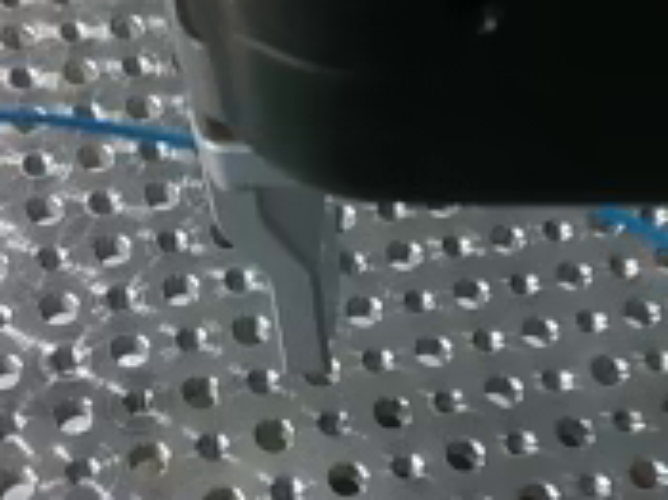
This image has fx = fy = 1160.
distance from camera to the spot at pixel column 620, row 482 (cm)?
26.7 centimeters
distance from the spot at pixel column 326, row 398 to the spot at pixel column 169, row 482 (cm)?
4.1 centimeters
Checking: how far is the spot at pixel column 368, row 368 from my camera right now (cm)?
28.2 centimeters
